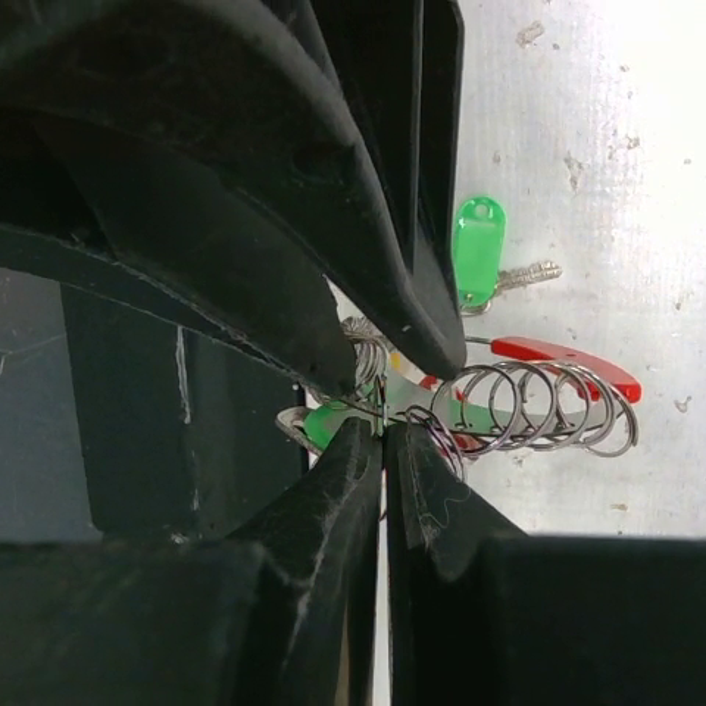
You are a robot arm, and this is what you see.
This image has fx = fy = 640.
Identify whether the green key at column 480, row 216 is left or right of the gripper in the image. -> right
How far does the arm still need to advance before the fingertips are even with the green key at column 480, row 216? [centimetres] -> 14.7
